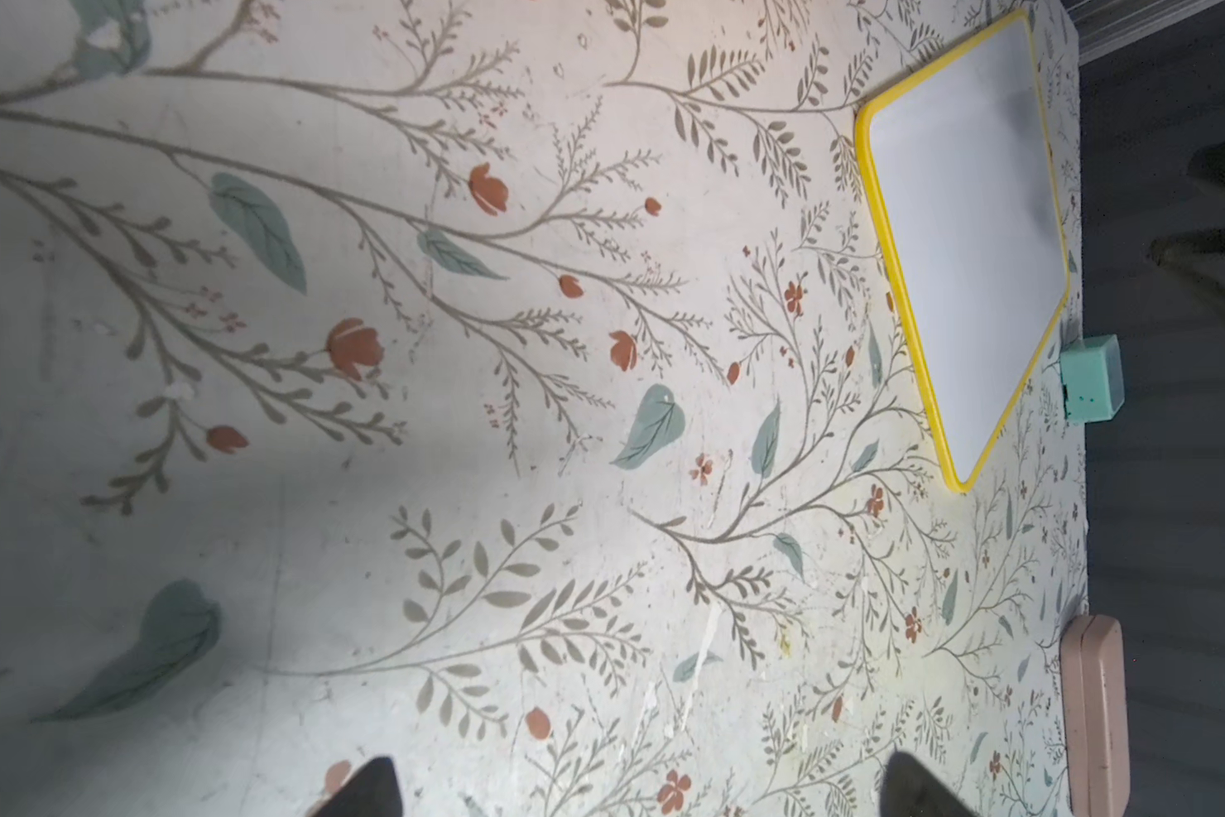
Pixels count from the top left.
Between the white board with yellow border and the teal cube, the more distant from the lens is the teal cube.
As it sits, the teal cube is 3.2 centimetres tall.
